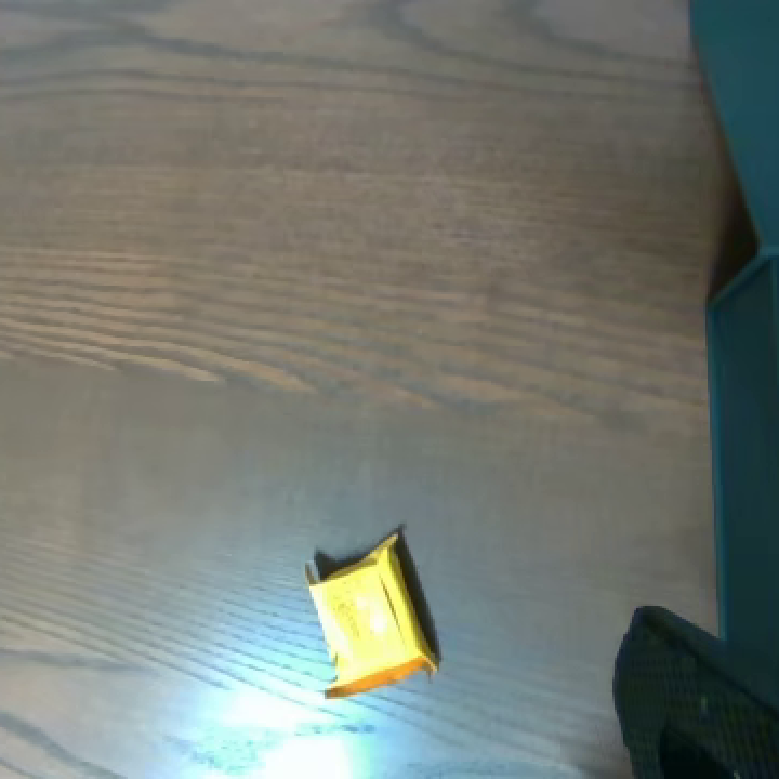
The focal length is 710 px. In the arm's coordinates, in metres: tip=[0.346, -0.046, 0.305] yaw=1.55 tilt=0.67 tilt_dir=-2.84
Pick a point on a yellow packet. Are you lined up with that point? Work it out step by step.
Yellow packet: at (377, 641)
Spot straight below the gripper: (421, 544)
Error right in the picture ≈ -0.022 m
Error up in the picture ≈ -0.049 m
Picture right, in the arm's axes = (cos(yaw), sin(yaw)) = (cos(1.55), sin(1.55)) = (0.021, 1.000)
Picture up, in the arm's axes = (-sin(yaw), cos(yaw)) = (-1.000, 0.021)
Move = error right × picture right + error up × picture up = -0.022 × (0.021, 1.000) + (-0.049) × (-1.000, 0.021) = (0.049, -0.023) m
Goal = tip + move = (0.346, -0.046) + (0.049, -0.023) = (0.395, -0.069) m
Distance to move = √(0.049² + (-0.023)²) = 0.054 m
Lined up (within 0.02 m)? 0.054 ≥ 0.02, so no
